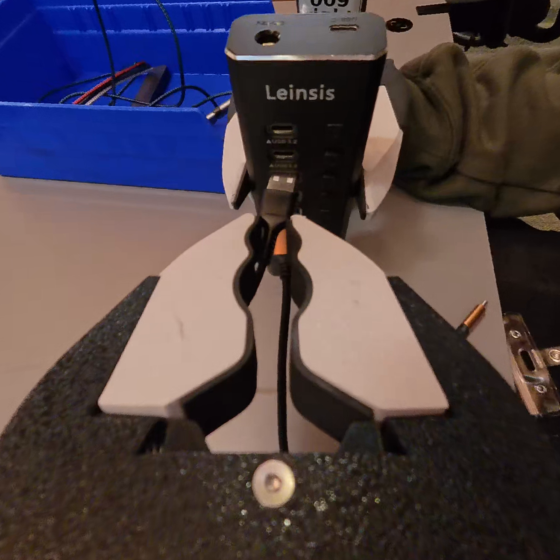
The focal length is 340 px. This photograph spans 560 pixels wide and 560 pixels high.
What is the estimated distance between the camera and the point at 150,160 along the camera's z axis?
287 millimetres

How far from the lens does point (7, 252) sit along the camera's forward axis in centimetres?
31.4

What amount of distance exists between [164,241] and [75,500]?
0.892ft

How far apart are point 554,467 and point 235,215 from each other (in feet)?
0.92

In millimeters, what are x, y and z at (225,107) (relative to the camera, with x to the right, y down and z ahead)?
(-48, -154, 289)

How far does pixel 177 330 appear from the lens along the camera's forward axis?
0.08 m

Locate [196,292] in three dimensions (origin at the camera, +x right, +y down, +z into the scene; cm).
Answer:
(-2.2, 0.3, 8.9)

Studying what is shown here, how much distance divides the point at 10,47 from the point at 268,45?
0.42 metres

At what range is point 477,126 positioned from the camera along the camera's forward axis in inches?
9.68

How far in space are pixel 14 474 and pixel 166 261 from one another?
0.817 ft

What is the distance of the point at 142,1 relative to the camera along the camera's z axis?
0.35 metres

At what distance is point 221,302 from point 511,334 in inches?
10.60

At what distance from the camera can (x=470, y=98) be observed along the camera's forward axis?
0.793ft

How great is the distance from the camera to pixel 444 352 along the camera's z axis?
76mm

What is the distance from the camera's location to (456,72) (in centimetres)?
24.1

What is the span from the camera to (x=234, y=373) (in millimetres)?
71

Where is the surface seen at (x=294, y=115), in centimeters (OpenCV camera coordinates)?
(0.5, -6.1, 12.1)
